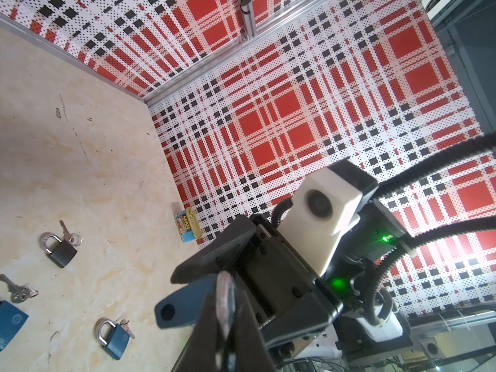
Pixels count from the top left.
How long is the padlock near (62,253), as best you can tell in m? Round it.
0.05
